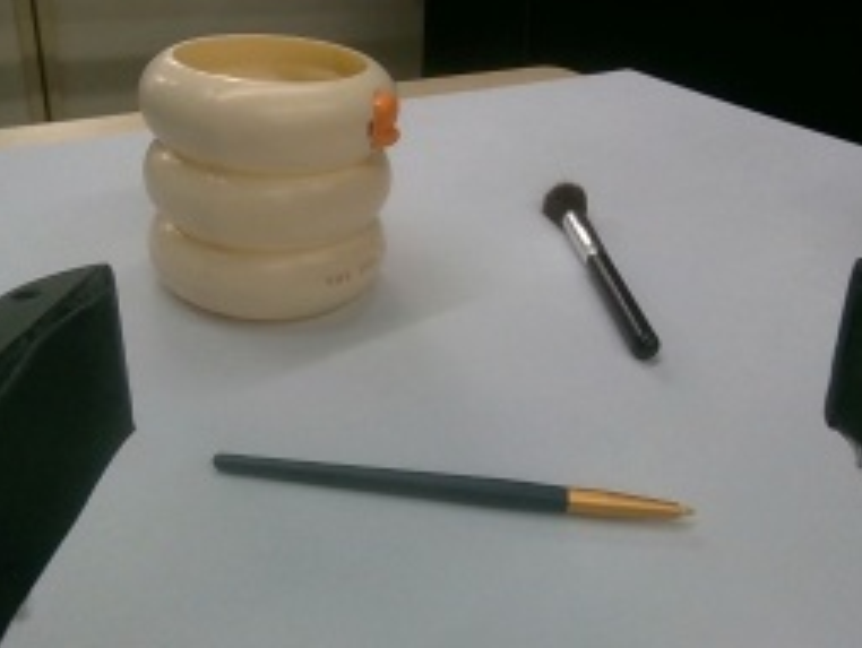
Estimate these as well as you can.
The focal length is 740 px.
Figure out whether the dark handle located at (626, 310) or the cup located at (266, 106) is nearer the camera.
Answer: The cup
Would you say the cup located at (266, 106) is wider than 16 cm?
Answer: No
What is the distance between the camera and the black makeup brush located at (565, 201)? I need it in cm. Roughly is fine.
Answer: Around 41 cm
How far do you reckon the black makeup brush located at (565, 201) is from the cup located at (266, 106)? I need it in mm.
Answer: Around 207 mm
